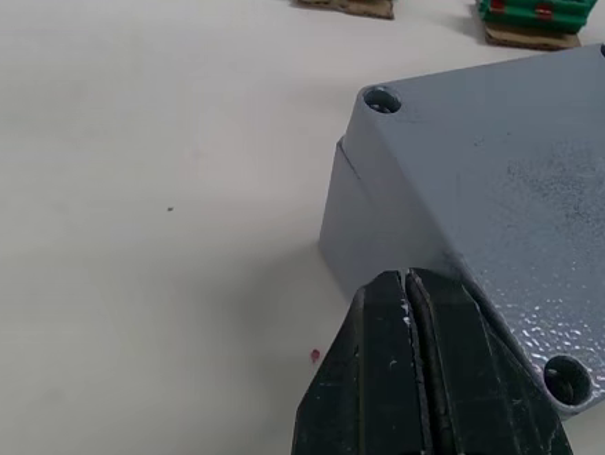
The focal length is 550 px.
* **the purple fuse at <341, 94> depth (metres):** No purple fuse in view.
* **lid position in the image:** <573, 190>
